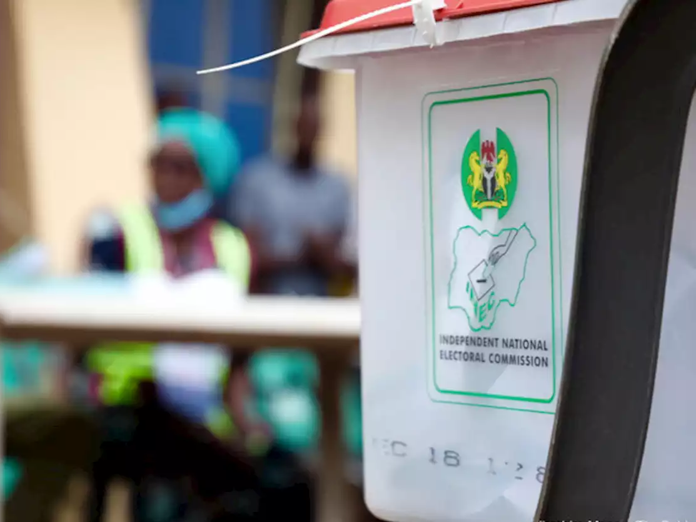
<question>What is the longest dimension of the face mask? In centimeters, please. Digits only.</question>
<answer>17</answer>
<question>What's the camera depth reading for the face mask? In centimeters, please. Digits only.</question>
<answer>453</answer>
